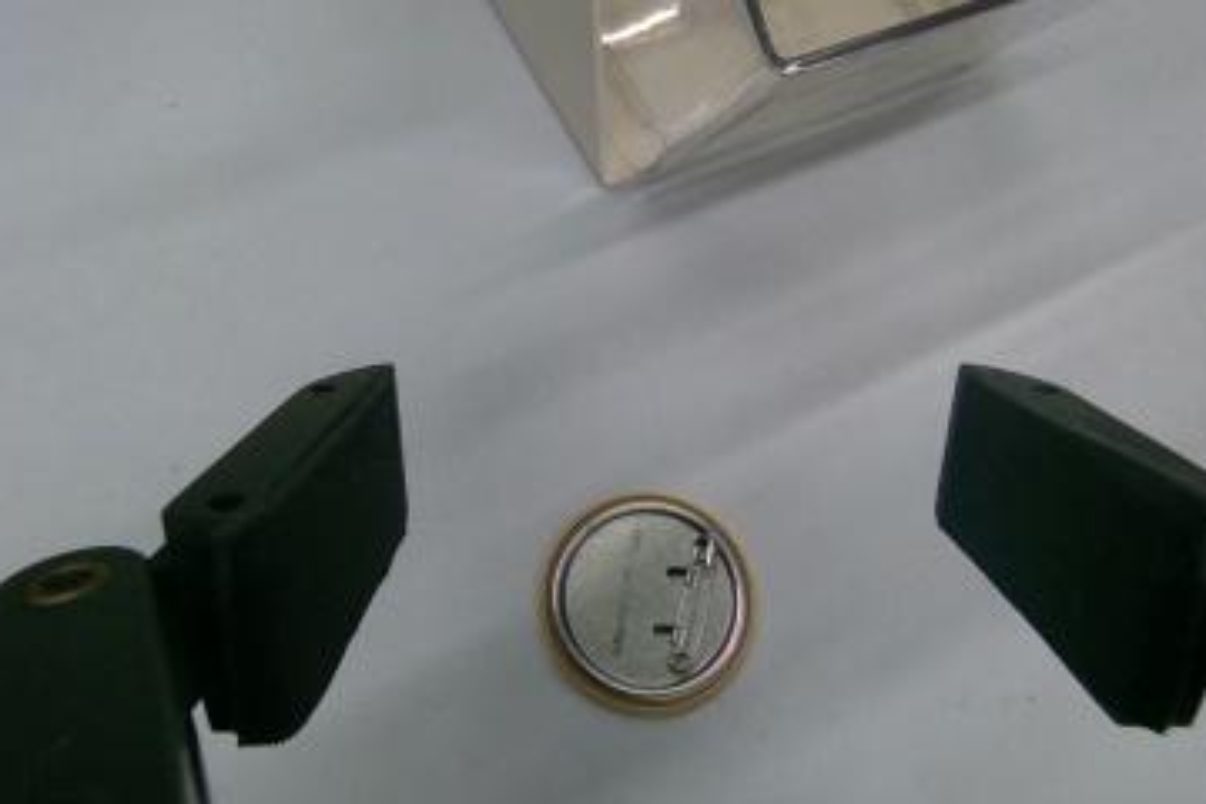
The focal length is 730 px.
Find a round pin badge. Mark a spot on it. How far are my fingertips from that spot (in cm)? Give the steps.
Where the fingertips would meet: pixel (691, 415), depth ≈ 11.2 cm
Round pin badge: pixel (648, 604), depth ≈ 15.2 cm
Ahead = object depth - fingertip depth = 15.2 - 11.2 = 4.0 cm
Right of the fingertips ≈ -0.5 cm
Down from the fingertips ≈ 4.0 cm
Distance = sqrt(ahead^2 + right^2 + down^2) = sqrt(4.0^2 + (-0.5)^2 + 4.0^2) = 5.7 cm
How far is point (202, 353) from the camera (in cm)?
17.0
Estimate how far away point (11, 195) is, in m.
0.182
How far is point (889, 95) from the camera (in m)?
0.215
